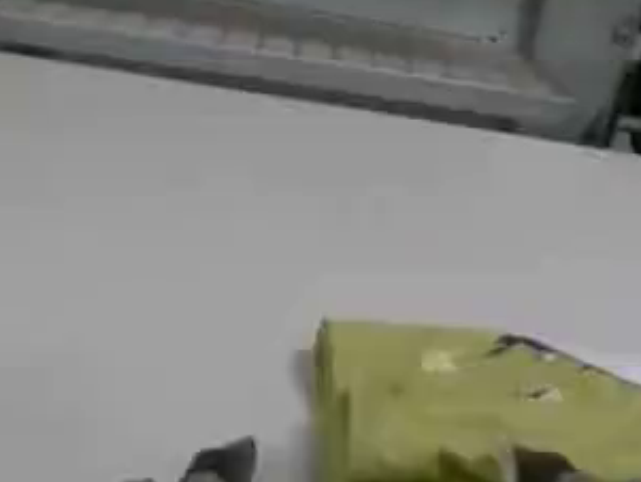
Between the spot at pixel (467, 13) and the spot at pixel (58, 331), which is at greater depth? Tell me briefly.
The spot at pixel (467, 13) is deeper.
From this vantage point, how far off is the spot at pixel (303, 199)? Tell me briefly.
Around 16.8 in.
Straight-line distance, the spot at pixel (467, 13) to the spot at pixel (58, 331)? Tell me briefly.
About 49.2 in apart.
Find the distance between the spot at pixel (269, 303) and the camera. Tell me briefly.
Estimated at 12.4 in.
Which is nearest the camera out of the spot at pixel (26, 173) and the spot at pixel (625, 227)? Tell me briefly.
The spot at pixel (26, 173), it seems.
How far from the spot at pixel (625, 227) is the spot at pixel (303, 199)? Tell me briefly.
Just about 8.6 in.
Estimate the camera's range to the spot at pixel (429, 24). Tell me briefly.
About 54.2 in from the camera.
